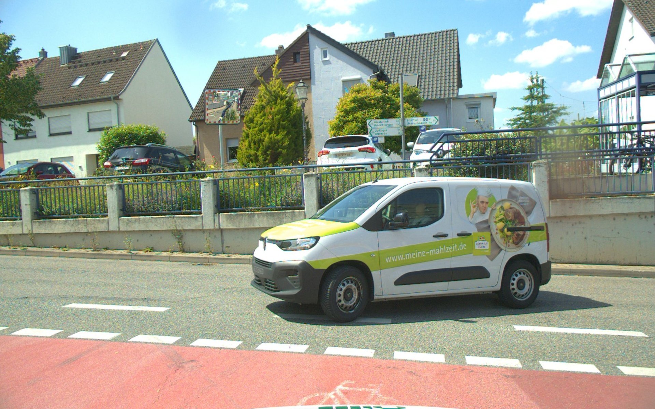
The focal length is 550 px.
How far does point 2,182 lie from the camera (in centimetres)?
1517

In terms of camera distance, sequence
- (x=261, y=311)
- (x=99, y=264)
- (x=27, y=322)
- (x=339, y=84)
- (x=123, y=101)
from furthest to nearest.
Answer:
(x=123, y=101), (x=339, y=84), (x=99, y=264), (x=261, y=311), (x=27, y=322)

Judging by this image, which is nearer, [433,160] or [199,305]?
[199,305]

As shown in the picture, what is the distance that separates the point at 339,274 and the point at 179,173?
968cm

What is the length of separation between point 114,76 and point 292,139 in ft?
62.3

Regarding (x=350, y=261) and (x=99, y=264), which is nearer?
(x=350, y=261)

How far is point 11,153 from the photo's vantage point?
141ft

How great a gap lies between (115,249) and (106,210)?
105cm

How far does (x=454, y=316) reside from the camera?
24.0ft

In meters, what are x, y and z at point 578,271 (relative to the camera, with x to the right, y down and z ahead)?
(5.15, 1.40, 11.53)

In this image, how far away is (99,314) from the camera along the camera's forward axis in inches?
281

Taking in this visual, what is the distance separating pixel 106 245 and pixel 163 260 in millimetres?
1939

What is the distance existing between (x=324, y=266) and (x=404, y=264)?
3.64 ft

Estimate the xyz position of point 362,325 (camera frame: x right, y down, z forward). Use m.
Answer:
(0.36, 1.44, 6.69)

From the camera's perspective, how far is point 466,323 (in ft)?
22.8

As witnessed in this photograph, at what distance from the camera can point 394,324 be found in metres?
6.78

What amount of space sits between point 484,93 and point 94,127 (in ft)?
89.6

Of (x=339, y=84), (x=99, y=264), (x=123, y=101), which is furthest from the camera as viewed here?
(x=123, y=101)

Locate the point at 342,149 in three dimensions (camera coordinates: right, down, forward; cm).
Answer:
(26, -137, 1530)

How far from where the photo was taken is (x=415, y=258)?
23.8 ft

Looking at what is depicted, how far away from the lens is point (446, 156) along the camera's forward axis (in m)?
12.4

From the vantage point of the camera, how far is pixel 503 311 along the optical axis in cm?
774

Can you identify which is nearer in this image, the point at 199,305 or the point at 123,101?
the point at 199,305
